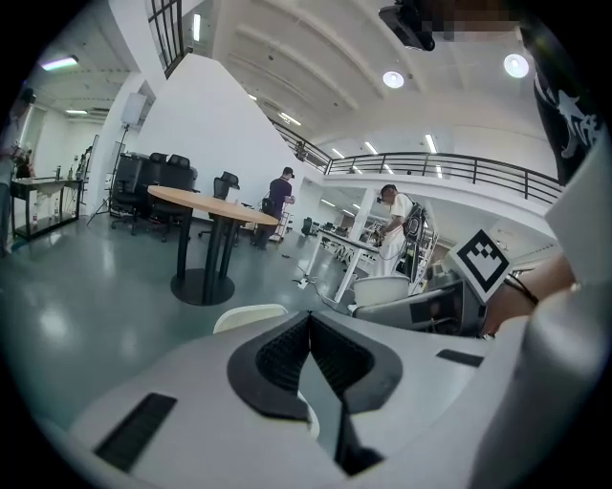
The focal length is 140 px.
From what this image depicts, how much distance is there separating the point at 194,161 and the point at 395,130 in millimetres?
6354

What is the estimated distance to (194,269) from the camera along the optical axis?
4.003 ft

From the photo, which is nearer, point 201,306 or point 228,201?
point 201,306

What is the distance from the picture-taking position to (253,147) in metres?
2.67

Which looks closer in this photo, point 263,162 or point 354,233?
point 263,162

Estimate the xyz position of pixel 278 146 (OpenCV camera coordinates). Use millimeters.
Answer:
(-640, -2285, 2976)

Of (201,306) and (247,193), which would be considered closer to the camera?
(201,306)

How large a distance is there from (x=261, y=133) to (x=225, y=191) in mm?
1664

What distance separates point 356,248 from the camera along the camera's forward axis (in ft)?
5.08

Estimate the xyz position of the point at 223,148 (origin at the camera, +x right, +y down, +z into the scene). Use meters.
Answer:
(-1.645, -1.904, 2.332)

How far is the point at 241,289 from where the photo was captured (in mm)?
1275

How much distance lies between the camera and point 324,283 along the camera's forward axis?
6.984ft

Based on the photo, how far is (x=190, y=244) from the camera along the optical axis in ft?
5.51

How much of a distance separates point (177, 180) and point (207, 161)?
922 mm

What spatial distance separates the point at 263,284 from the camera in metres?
1.52

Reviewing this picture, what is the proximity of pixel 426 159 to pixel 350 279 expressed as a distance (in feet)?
11.87

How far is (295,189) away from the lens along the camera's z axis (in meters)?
3.63

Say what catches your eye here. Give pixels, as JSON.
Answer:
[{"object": "cup", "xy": [382, 289]}]
